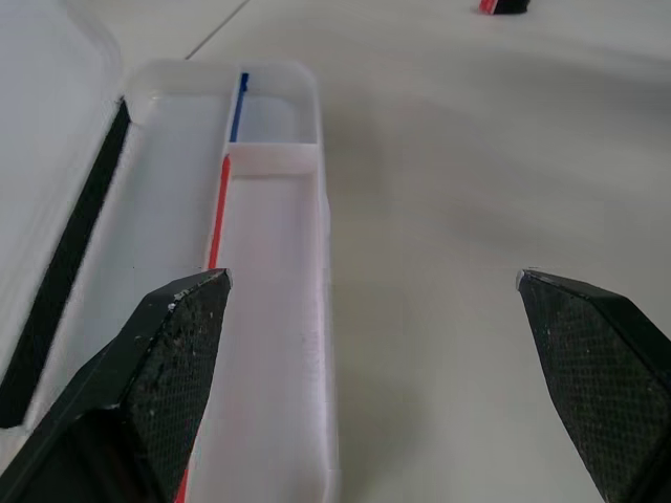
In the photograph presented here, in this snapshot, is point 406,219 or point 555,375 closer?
point 555,375

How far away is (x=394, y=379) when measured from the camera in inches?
5.16

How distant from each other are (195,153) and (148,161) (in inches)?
0.83

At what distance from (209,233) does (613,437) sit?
142mm

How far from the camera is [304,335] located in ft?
0.434

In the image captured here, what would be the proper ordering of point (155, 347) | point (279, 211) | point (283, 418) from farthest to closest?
point (279, 211) → point (283, 418) → point (155, 347)

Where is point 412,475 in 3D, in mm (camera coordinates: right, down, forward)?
(21, 62, 115)

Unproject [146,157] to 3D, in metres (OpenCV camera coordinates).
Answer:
(-0.086, -0.043, 0.188)

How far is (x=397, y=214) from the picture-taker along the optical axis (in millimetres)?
179

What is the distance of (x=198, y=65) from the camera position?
23.9 centimetres

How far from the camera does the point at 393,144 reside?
20.8 cm

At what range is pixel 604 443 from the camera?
70 mm

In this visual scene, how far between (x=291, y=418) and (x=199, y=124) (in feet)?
0.501

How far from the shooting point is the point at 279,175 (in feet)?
0.602

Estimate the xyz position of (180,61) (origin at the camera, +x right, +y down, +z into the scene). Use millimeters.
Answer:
(-91, -112, 240)

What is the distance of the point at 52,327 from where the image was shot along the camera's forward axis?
13.1 centimetres

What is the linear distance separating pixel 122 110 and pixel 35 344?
0.128 m

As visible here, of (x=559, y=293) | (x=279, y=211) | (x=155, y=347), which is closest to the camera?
(x=155, y=347)

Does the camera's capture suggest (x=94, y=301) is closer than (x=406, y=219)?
Yes

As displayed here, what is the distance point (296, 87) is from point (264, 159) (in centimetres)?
7.2

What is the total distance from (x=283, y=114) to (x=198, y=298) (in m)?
0.155

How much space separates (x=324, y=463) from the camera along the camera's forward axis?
0.109 metres
